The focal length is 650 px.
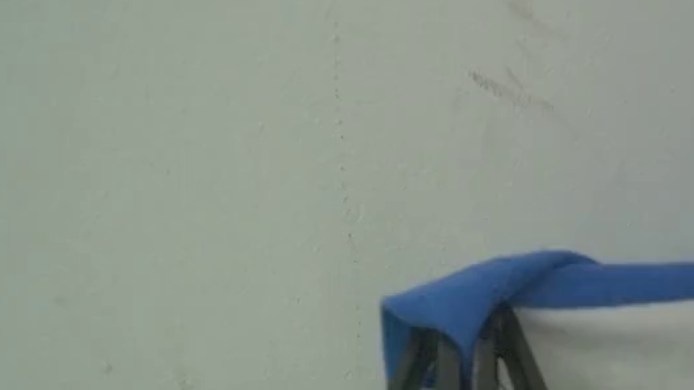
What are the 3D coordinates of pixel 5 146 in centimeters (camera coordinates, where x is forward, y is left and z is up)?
(17.2, 8.0, 1.1)

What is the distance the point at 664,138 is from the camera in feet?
0.58

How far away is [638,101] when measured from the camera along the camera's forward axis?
175 mm

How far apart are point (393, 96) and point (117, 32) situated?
0.07 m

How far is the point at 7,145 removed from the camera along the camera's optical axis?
0.17 m

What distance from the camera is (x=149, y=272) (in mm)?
180

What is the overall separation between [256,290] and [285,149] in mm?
40

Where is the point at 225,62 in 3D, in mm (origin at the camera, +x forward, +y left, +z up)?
(171, 29, 33)

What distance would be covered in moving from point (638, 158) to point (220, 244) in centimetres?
12.0

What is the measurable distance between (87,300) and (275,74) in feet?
0.25

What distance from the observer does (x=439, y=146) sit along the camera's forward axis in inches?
6.89

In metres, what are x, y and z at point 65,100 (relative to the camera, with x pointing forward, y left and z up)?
(0.171, 0.066, 0.022)

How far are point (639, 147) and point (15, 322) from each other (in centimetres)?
17.5

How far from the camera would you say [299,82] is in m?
0.17

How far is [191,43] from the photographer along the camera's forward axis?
0.17m

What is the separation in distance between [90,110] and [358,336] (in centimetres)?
8.9

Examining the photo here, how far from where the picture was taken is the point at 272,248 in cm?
17.9

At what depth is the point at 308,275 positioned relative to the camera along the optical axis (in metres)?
0.18
